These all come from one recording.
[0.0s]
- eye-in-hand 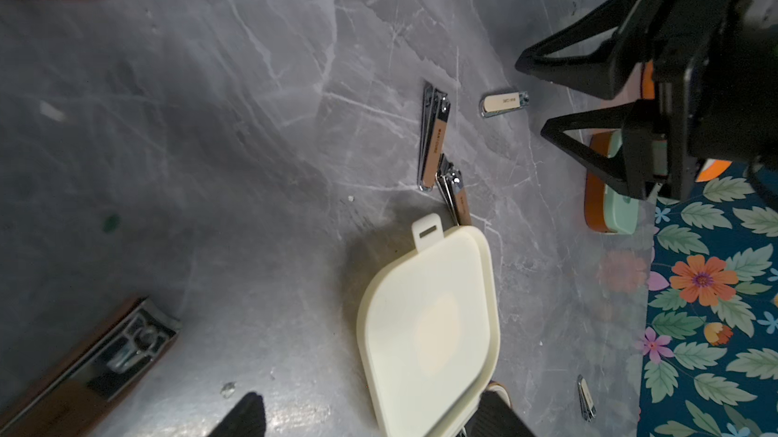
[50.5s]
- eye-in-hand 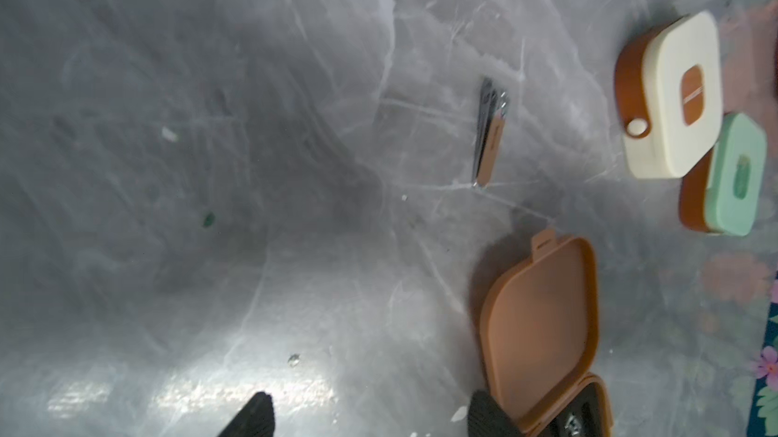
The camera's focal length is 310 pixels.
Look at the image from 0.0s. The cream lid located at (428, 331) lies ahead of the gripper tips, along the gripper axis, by 8.1 cm.
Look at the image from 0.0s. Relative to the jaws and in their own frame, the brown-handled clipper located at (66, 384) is 8.5 cm left, 1.4 cm up and 0.4 cm back.
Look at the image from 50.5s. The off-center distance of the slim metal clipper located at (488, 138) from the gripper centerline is 6.6 cm right.
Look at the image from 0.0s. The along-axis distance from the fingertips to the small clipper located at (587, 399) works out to 18.7 cm.
